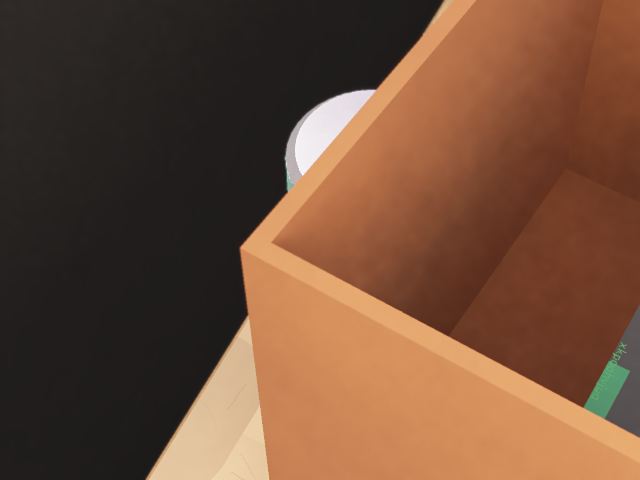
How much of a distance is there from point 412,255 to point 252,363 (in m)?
0.138

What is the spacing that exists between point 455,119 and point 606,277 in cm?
19.4

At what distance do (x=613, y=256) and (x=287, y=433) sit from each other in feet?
0.820

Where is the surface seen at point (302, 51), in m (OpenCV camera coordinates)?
(-0.022, -0.239, 1.524)

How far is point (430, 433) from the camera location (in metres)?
0.342

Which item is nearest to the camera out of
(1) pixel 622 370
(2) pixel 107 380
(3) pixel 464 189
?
(1) pixel 622 370

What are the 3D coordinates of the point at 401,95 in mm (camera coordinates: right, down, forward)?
(25, -44, 366)

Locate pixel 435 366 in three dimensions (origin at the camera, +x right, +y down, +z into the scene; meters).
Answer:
(0.030, 0.033, 0.313)

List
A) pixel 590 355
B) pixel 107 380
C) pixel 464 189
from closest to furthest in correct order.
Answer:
pixel 464 189
pixel 590 355
pixel 107 380

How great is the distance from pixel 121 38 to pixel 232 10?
22.6 centimetres

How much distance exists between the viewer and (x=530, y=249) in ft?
1.950

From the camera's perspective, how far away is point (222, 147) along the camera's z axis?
139.3 cm

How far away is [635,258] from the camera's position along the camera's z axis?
0.590 m

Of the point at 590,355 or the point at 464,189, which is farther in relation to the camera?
the point at 590,355

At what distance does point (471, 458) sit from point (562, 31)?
0.734ft

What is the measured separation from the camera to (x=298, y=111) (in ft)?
5.213

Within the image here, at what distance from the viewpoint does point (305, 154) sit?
49.4 centimetres

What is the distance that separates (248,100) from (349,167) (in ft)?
3.522

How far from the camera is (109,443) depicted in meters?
1.394

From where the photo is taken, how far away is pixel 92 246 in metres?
1.178

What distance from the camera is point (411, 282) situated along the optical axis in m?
0.469

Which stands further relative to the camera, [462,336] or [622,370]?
[462,336]

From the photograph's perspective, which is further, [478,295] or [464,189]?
[478,295]
